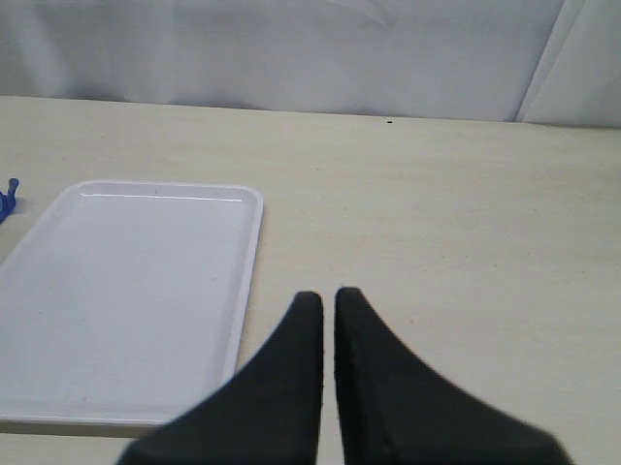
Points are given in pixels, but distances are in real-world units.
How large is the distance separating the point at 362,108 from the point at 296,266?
0.305 metres

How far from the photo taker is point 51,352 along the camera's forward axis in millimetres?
330

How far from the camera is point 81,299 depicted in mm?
368

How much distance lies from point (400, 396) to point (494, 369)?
11.71 inches

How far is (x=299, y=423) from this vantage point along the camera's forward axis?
0.196 feet

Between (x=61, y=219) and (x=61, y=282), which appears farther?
(x=61, y=219)

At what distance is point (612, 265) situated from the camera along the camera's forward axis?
42.1 cm

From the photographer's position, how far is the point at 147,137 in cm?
57.7

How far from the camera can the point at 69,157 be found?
1.745 feet

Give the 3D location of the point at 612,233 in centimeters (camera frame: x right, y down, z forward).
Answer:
(28.8, 2.0, 45.8)

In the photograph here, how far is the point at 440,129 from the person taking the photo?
62.1 centimetres

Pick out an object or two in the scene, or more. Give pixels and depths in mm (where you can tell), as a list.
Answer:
- tray (137, 292): 377 mm
- blue lid (8, 201)

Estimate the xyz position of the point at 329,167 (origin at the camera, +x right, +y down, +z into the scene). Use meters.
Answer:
(0.023, -0.052, 0.536)

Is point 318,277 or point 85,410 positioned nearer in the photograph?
point 85,410

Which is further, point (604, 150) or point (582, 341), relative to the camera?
point (604, 150)

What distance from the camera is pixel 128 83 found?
63.2 cm

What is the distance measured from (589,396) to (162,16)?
56.2 cm

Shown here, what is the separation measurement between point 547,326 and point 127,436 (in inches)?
11.87
